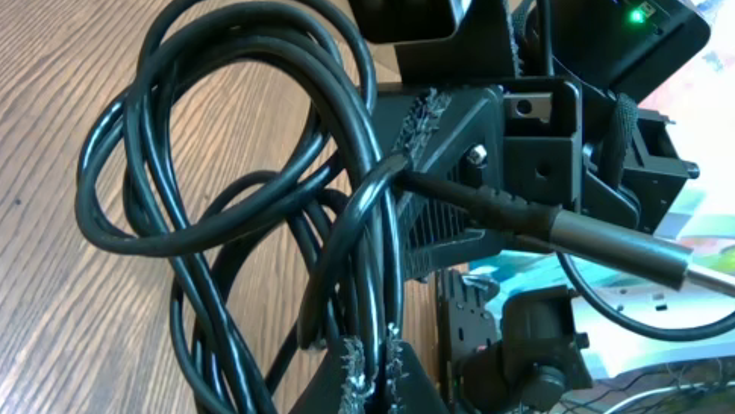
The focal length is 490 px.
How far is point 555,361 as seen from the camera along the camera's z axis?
1.327 feet

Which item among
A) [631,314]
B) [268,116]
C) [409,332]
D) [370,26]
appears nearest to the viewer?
[370,26]

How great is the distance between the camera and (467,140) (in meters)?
0.168

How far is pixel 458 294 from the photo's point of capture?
23.07 inches

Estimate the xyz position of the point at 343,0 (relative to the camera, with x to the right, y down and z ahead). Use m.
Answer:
(-0.039, -0.337, 0.792)

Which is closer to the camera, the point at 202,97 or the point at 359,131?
the point at 359,131

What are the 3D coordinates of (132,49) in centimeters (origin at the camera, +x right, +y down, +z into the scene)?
(-27.3, -18.4, 57.1)

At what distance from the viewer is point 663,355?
15.19 inches

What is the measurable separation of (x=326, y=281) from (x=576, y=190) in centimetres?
13.1

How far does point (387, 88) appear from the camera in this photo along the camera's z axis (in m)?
0.210

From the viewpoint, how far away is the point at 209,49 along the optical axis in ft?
0.426

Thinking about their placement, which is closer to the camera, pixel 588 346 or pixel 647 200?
pixel 647 200

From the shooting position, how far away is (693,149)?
28.4 centimetres

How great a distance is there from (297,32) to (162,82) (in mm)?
41

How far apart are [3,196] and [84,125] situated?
106mm

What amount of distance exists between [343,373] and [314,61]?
74 millimetres

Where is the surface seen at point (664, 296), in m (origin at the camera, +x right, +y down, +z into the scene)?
(0.235, 0.071, 0.383)

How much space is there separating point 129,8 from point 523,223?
0.650 m

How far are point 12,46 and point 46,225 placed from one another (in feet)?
0.695

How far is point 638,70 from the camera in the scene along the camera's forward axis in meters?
0.241

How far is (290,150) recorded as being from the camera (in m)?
0.611

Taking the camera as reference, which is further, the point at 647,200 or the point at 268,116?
the point at 268,116

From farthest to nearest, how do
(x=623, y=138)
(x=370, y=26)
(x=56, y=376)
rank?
(x=56, y=376) → (x=623, y=138) → (x=370, y=26)
